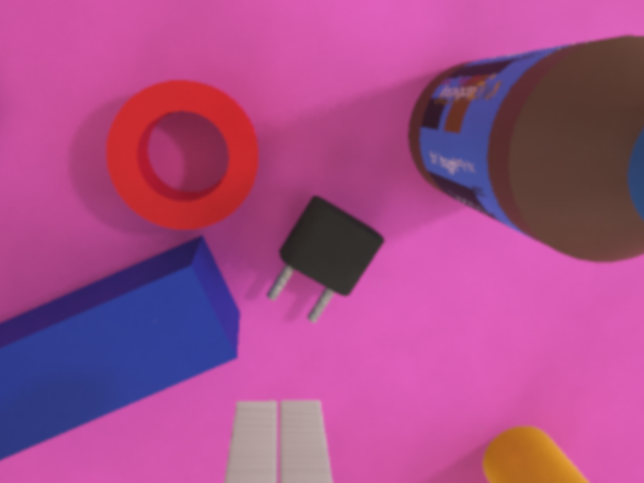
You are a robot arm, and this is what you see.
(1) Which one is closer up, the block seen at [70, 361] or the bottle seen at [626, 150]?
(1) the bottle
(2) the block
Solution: (1)
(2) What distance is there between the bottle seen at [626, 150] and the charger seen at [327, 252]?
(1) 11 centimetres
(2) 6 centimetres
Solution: (1)
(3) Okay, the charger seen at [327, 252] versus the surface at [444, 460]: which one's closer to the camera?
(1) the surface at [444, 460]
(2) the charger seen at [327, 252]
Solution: (2)
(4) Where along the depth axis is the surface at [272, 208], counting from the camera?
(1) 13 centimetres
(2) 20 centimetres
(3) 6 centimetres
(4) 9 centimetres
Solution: (2)
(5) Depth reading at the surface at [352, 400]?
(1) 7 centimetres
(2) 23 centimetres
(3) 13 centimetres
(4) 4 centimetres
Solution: (2)
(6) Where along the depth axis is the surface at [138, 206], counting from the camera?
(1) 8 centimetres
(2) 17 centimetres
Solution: (2)
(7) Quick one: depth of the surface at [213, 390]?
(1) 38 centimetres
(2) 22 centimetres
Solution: (2)
